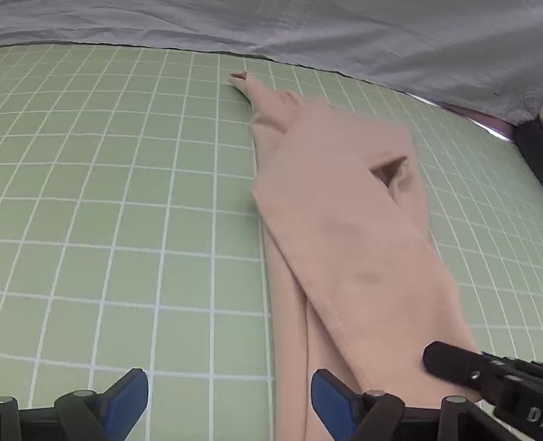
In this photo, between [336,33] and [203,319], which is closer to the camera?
[203,319]

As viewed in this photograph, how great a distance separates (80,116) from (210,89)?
16.7 centimetres

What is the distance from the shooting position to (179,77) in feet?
1.49

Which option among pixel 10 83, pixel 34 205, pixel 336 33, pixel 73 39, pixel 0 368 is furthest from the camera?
pixel 336 33

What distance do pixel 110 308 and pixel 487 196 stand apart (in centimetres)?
51.1

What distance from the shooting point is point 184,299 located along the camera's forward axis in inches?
9.75

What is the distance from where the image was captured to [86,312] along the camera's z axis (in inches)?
8.67

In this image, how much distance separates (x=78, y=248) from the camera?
251 millimetres

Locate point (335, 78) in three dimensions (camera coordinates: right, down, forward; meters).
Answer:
(0.109, -0.240, 0.578)

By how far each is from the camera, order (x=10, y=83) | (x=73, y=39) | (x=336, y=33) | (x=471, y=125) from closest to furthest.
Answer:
(x=10, y=83) → (x=73, y=39) → (x=336, y=33) → (x=471, y=125)

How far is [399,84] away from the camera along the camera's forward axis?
2.042ft

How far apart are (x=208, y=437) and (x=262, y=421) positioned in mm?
36

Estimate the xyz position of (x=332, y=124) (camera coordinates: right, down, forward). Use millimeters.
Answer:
(70, -109, 403)

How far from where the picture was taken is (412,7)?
52.2cm

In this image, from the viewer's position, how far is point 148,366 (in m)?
0.21

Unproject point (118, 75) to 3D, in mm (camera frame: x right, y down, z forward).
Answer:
(-193, -202, 432)

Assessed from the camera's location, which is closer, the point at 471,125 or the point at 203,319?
the point at 203,319

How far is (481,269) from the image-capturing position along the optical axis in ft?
1.20

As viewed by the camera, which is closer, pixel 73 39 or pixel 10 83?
pixel 10 83

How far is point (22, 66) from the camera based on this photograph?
1.380 ft

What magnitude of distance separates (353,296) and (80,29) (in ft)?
1.86

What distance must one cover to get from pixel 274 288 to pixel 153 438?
133 mm

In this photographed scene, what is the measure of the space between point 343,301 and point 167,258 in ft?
0.44
